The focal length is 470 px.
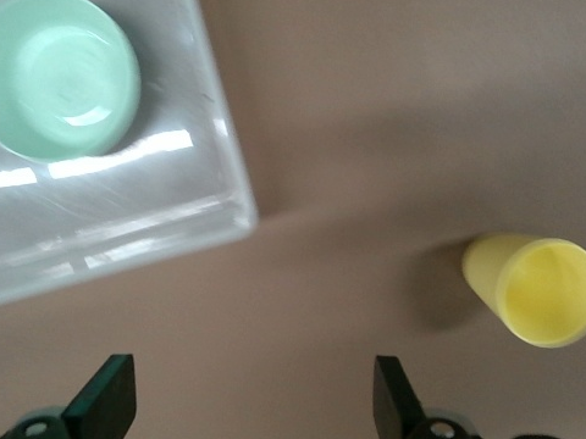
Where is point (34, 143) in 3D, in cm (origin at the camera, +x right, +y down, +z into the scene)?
(-20.2, -6.0, 36.2)

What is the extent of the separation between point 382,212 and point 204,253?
0.501ft

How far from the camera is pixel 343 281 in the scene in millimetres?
406

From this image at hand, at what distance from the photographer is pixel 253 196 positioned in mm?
390

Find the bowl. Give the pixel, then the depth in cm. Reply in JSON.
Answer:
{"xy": [49, 71], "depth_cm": 36.2}

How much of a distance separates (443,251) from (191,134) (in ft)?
0.77

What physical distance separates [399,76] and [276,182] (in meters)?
0.13

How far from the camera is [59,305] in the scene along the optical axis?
39.5 centimetres

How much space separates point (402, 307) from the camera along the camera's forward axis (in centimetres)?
41.3

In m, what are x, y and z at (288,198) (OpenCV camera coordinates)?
(-0.004, -0.018, 0.391)

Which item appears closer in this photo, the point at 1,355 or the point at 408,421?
the point at 408,421

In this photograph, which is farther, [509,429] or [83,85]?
[509,429]

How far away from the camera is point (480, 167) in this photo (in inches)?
15.64

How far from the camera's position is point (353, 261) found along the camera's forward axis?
403 millimetres

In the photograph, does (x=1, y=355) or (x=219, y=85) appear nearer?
(x=219, y=85)

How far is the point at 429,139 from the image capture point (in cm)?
39.0

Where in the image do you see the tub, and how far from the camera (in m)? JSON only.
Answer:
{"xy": [209, 96], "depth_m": 0.372}

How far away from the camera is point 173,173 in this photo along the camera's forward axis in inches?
15.06

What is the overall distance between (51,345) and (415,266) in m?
0.32
